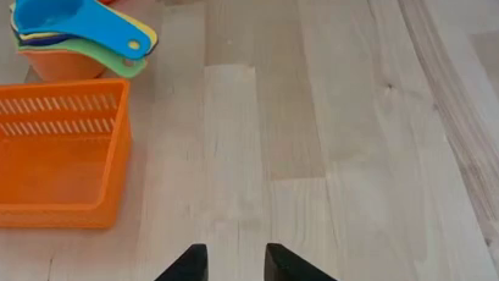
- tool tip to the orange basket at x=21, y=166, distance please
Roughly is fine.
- 0.29 m
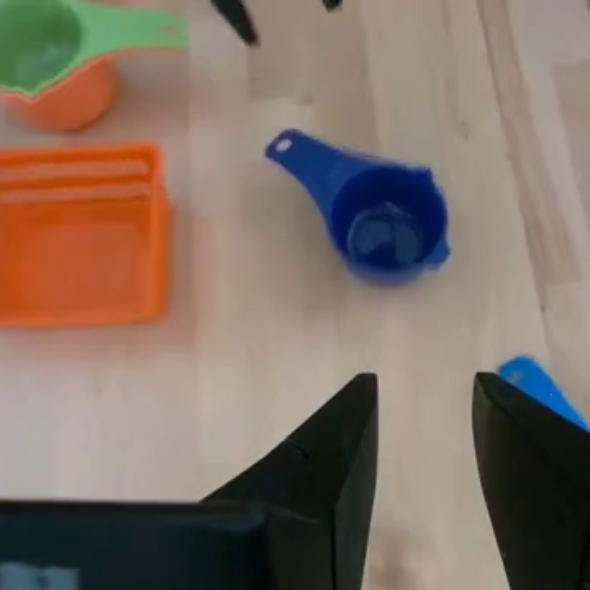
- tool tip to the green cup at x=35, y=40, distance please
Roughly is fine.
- 0.44 m
